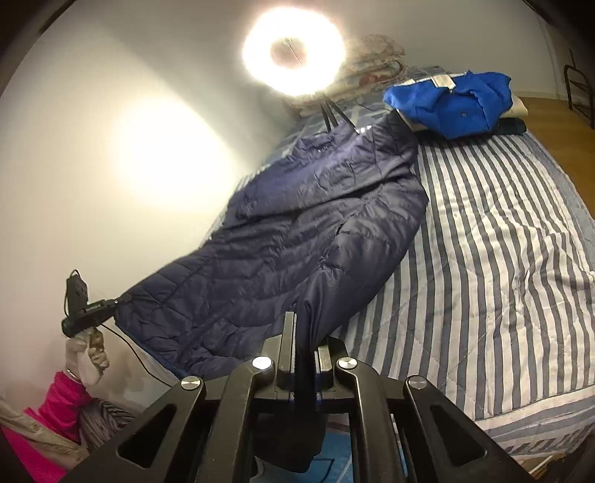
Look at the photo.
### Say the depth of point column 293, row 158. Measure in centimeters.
66.2

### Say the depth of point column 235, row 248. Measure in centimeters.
48.6

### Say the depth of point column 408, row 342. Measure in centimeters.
20.7

